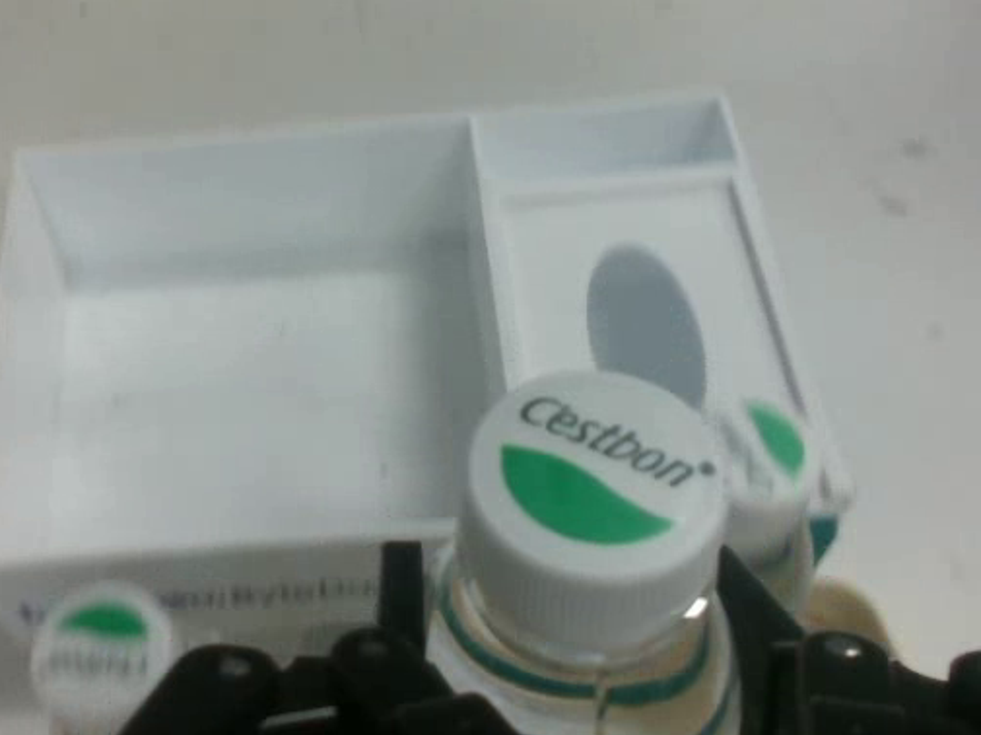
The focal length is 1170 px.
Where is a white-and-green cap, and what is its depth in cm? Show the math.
Location: (595, 508)
Edges: (571, 657), (614, 374)
Size in the image = sqrt((614 - 571)**2 + (657 - 374)**2) = 286 px
Actual size ~ 4.0 cm
Distance from the camera = focal length * actual size / size in the image = 1170 * 4.0 / 286 = 16.4 cm
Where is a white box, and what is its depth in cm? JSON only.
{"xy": [257, 335], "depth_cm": 53.6}
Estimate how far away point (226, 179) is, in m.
0.516
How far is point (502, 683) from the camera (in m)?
0.159
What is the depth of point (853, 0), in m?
0.633
